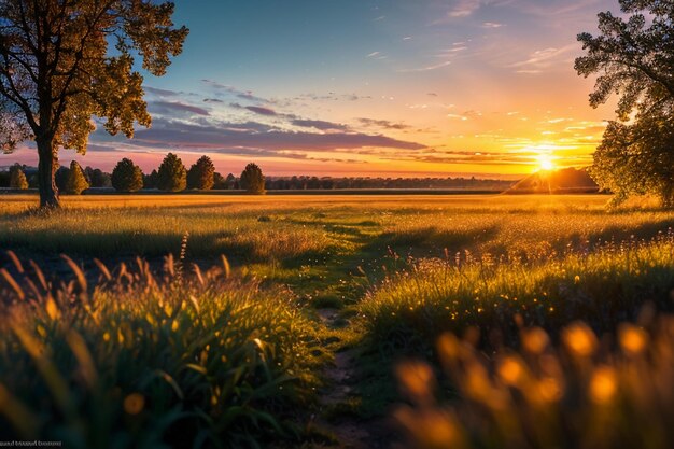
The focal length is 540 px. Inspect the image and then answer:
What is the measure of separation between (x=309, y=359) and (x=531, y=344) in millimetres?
4756

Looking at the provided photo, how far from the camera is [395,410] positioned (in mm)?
5648

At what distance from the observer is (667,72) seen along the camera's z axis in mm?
25359

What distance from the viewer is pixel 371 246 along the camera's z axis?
912 inches

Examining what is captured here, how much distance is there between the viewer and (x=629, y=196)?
2778 cm

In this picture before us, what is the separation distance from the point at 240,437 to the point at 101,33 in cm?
2683

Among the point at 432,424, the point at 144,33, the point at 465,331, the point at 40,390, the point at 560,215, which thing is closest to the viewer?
the point at 432,424

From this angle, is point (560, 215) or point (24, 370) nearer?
point (24, 370)

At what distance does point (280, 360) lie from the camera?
664 centimetres

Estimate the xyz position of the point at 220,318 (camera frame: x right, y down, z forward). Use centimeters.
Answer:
(-128, 103, 593)

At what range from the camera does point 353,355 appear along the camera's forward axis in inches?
317

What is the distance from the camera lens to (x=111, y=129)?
90.1 feet

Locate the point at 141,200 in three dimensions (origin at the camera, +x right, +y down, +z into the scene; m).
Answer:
(-21.73, -2.63, 60.22)

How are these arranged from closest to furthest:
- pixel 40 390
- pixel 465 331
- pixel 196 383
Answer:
pixel 40 390 < pixel 196 383 < pixel 465 331

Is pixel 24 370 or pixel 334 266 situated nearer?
pixel 24 370

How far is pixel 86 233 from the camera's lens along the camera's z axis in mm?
16656

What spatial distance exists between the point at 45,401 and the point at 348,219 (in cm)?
3577

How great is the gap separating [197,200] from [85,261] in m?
51.0

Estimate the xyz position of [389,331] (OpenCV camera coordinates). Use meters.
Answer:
(0.76, 1.55, 7.88)

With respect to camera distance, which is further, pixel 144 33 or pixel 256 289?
pixel 144 33

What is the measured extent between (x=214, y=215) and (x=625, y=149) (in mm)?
21668

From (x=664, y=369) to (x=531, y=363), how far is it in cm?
344

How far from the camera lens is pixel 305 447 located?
499 centimetres
